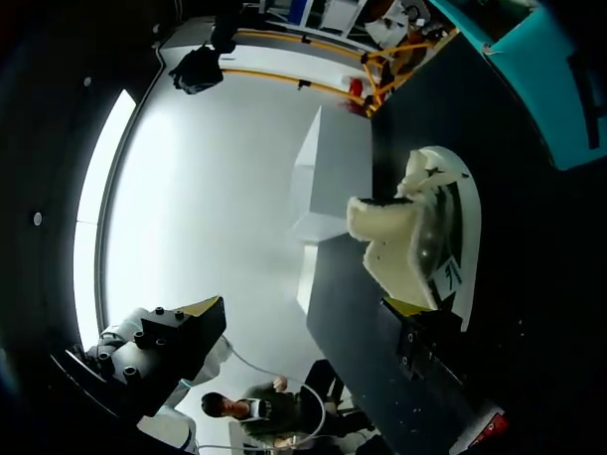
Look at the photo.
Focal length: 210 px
Farther one, the surface at (221, 71) or the surface at (355, 145)?
The surface at (221, 71)
From where this photo was taken, how far away is the surface at (192, 214) (mm)?
1537 millimeters
Which is the more faraway one, the surface at (330, 57) or the surface at (318, 287)?
The surface at (330, 57)
